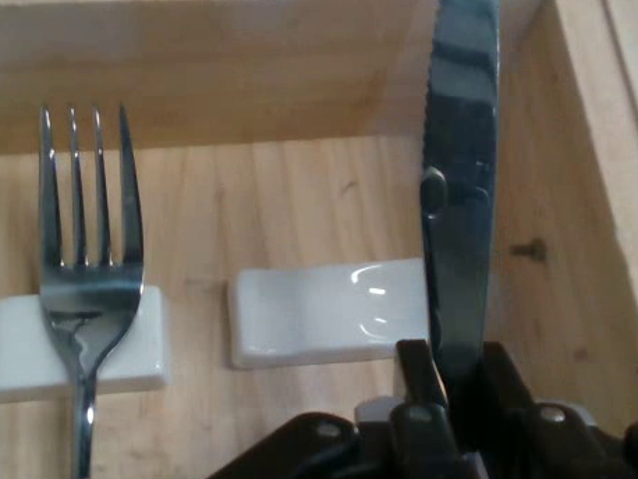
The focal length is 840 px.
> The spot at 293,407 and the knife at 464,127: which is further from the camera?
The spot at 293,407
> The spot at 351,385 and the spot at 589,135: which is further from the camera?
The spot at 351,385
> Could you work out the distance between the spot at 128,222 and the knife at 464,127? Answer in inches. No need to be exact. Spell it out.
Six inches
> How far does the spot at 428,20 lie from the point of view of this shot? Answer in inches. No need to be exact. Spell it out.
Eleven inches
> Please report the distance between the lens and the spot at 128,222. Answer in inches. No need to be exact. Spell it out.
Eleven inches
